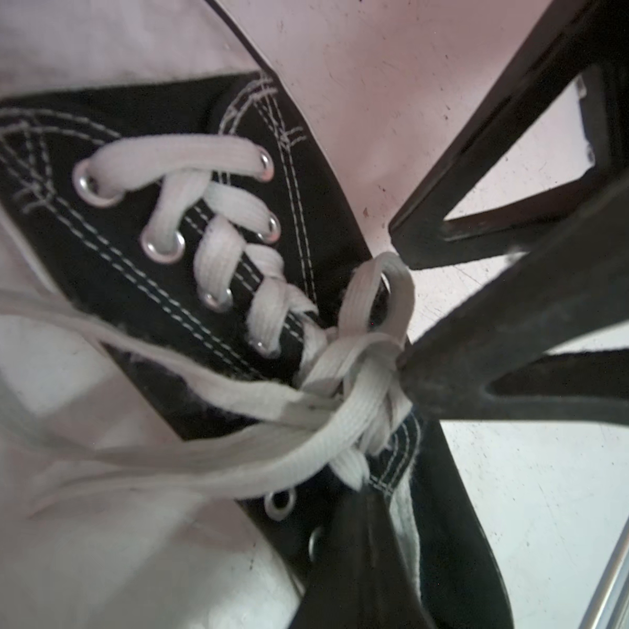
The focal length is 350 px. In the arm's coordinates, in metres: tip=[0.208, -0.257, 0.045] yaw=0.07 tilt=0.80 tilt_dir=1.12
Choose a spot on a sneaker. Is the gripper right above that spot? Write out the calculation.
Sneaker: pixel (165, 197)
Spot straight below the gripper: (315, 478)
Offset right in the picture ≈ -0.052 m
Offset up in the picture ≈ 0.071 m
Picture right, in the arm's axes = (cos(yaw), sin(yaw)) = (cos(0.07), sin(0.07)) = (0.998, 0.070)
Picture up, in the arm's axes = (-sin(yaw), cos(yaw)) = (-0.070, 0.998)
Move = offset right · picture right + offset up · picture up = -0.052 · (0.998, 0.070) + 0.071 · (-0.070, 0.998) = (-0.057, 0.067) m
Target = tip + move = (0.208, -0.257) + (-0.057, 0.067) = (0.151, -0.190) m
Distance to move = √((-0.057)² + 0.067²) = 0.088 m
Lined up (within 0.02 m)? 0.088 ≥ 0.02, so no
